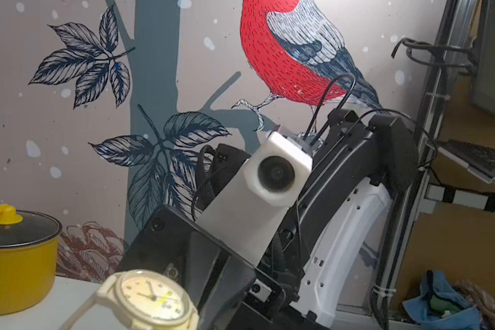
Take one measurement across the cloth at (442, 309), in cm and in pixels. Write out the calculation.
True size ≈ 11.0 cm
Opposite edges: (425, 327), (459, 294)
Size in pixels = √((459 - 425)² + (327 - 294)²) = 47 px
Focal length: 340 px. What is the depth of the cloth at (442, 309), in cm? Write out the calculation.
Depth = focal length · true size / size in pixels = 340 · 11.0 / 47 = 79.6 cm
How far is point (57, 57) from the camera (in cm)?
66.9
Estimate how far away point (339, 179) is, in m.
0.402
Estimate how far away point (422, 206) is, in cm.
74.5
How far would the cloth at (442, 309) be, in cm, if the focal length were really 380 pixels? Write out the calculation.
Depth = focal length · true size / size in pixels = 380 · 11.0 / 47 = 88.9 cm
